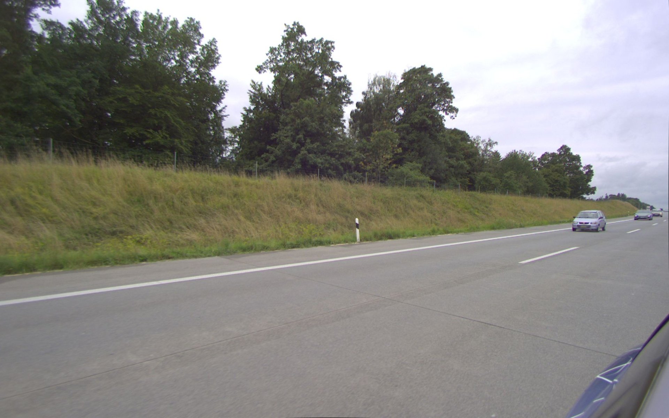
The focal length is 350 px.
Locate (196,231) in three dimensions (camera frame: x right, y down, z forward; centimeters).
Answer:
(-570, 106, 1474)

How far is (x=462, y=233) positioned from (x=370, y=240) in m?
7.08

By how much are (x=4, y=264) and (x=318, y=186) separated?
17123 millimetres

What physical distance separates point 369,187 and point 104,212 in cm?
1877

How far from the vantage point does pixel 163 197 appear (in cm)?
1590

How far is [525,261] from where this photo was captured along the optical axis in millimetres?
9632

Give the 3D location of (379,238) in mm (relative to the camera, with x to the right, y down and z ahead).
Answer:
(2425, 1588, 16927)

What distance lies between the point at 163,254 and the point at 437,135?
4348 cm

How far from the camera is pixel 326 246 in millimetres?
13430

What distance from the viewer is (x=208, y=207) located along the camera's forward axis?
55.2 feet

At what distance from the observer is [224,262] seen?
9.38m

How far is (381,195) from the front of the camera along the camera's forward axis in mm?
27405

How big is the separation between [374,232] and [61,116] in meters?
38.5

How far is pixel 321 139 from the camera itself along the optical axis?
36.0m

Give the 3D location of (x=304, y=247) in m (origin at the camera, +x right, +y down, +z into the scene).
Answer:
(-0.98, 1.53, 13.08)

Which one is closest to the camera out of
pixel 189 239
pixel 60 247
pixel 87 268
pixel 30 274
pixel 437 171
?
pixel 30 274

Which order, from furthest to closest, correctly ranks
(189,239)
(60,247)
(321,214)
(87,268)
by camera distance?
(321,214) → (189,239) → (60,247) → (87,268)

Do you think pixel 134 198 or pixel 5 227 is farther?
pixel 134 198

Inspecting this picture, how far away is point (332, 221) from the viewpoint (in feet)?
65.5

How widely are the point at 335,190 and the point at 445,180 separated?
3464 centimetres

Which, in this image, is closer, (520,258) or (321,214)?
(520,258)

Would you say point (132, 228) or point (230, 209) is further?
point (230, 209)

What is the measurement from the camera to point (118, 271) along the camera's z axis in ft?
26.6
